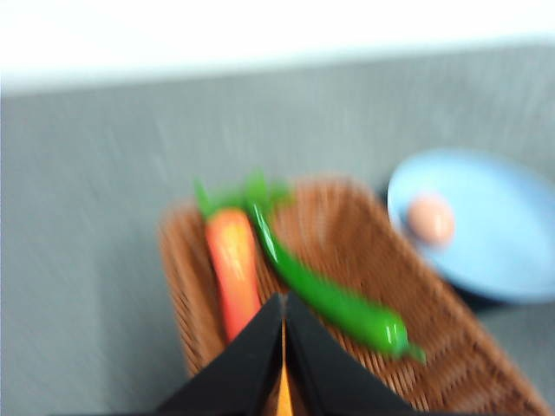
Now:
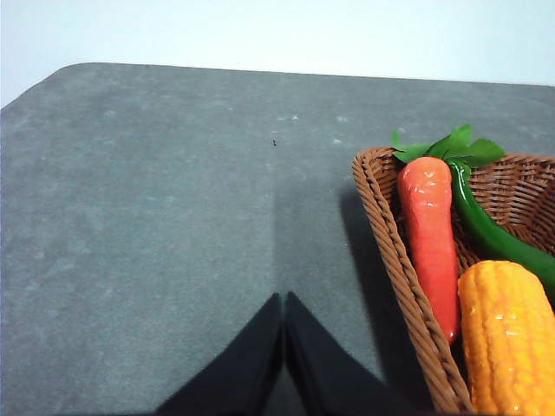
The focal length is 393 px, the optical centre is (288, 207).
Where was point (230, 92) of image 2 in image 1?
[38, 124]
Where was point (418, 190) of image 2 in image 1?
[220, 252]
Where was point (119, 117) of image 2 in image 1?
out of view
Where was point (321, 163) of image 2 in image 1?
[147, 205]
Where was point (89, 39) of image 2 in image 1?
out of view
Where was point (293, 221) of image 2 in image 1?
[118, 290]
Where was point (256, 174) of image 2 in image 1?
[74, 238]
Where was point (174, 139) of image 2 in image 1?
out of view
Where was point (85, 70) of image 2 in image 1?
out of view
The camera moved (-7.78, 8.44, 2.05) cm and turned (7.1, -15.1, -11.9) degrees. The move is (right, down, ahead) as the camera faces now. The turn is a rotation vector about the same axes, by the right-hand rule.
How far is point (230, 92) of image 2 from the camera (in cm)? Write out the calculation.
In image 1: (38, 124)
Lens distortion: small
Without the rotation = (38, 124) rotated by (-7.1, 15.1, 11.9) degrees = (182, 147)
Disparity in y = 147 - 92 = 55 px
Pixels from centre = 147 - 207 = -60 px
Depth = (focal length * move down - pixels from centre * move ahead) / disparity = (393 * 8.44 - (-60) * 2.05) / 55 = (3316.92 - (-123)) / 55 = 3439.92 / 55 = 62.5 cm
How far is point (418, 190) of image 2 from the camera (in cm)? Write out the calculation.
In image 1: (220, 252)
Lens distortion: small
Without the rotation = (220, 252) rotated by (-7.1, 15.1, 11.9) degrees = (310, 297)
Disparity in x = 310 - 418 = -108 px
Pixels from centre = 310 - 288 = 22 px
Depth = (focal length * move right - pixels from centre * move ahead) / disparity = (393 * (-7.78) - 22 * 2.05) / (-108) = (-3057.54 - 45.1) / (-108) = -3102.64 / (-108) = 28.7 cm
